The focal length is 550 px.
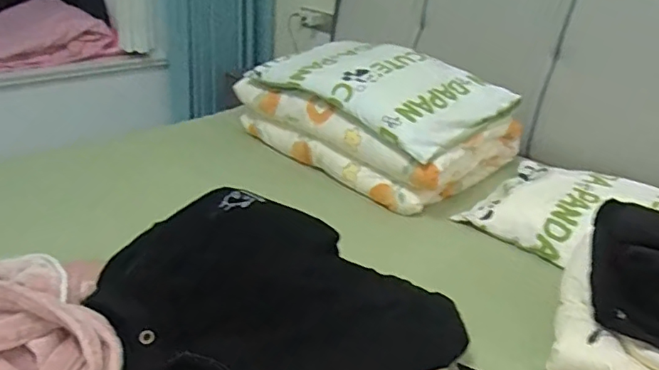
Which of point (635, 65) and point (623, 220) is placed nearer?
point (623, 220)

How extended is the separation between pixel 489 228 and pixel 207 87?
1626mm

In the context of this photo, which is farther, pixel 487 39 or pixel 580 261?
pixel 487 39

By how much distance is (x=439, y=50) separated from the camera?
1.731 metres

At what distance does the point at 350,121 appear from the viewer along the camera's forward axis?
1343 mm

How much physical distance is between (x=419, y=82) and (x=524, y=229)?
441mm

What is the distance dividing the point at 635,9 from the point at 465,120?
52.9 centimetres

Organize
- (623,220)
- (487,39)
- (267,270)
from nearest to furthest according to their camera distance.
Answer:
(267,270) < (623,220) < (487,39)

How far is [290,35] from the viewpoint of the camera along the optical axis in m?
2.440

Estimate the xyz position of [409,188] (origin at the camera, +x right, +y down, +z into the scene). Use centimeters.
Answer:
(19.1, 0.9, 130.4)

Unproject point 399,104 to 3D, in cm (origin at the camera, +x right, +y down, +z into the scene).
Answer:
(16.6, -19.2, 130.0)

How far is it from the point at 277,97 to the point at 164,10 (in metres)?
1.073

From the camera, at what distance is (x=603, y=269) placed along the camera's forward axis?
884mm

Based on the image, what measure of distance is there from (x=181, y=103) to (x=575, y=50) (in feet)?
5.454

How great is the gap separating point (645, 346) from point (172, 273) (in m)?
0.718

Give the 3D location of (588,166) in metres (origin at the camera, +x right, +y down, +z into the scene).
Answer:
(0.717, -0.052, 1.514)

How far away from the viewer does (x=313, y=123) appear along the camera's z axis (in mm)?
1472

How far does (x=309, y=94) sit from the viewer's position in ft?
4.771

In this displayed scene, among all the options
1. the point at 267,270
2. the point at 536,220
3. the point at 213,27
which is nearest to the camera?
the point at 267,270

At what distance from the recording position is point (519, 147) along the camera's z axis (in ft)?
5.106

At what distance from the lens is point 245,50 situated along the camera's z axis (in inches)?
100.69

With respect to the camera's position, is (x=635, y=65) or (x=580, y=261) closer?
(x=580, y=261)

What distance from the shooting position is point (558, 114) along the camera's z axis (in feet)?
5.059
